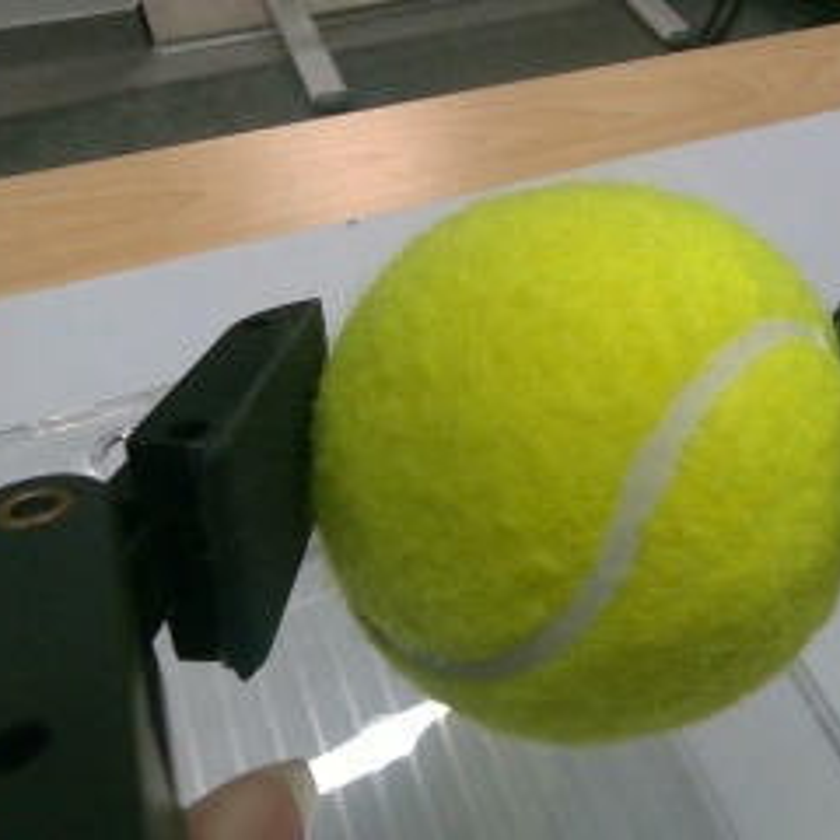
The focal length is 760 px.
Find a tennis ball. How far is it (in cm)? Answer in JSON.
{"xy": [593, 456], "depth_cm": 7.6}
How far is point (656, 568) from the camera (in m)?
0.077
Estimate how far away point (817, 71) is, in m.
0.474
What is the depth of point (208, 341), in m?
0.284
